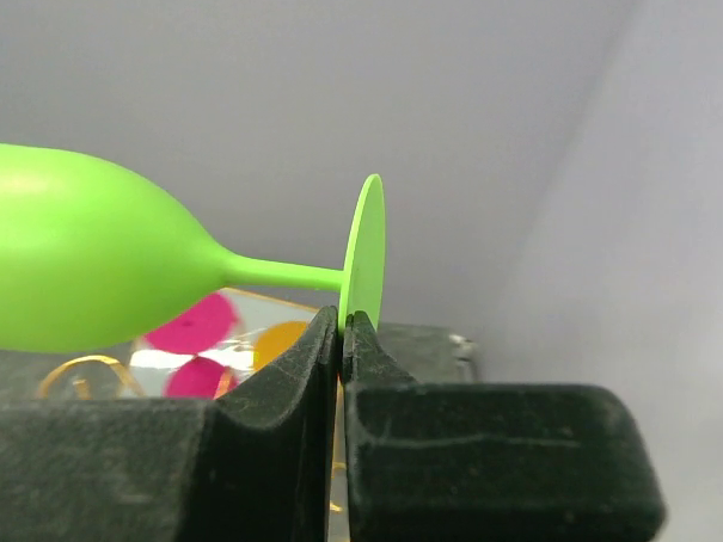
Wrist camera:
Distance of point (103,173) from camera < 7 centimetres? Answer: No.
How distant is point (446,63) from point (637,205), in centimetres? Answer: roughly 25.9 centimetres
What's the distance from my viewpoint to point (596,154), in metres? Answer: It's roughly 0.534 metres from the lens.
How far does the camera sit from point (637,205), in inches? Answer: Somewhere near 17.9 inches.
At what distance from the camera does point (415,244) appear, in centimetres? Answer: 72.4 centimetres from the camera.
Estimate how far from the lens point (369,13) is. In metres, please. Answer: It's 0.503 metres away.
